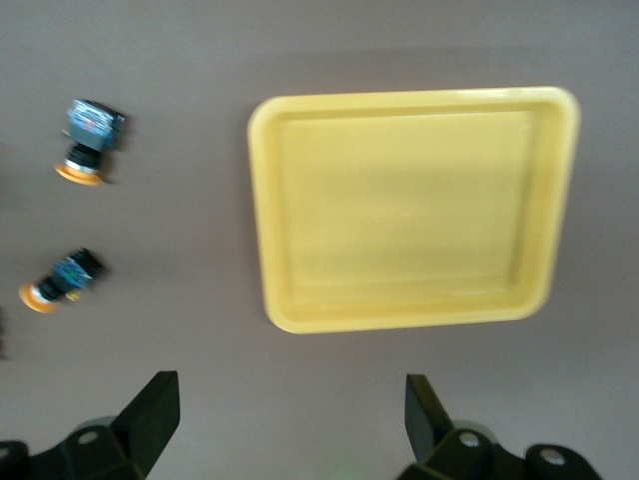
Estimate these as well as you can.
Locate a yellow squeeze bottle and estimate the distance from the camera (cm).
no yellow squeeze bottle visible

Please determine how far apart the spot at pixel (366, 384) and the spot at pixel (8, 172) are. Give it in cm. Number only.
49.3

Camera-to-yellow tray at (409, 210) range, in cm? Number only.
44.4

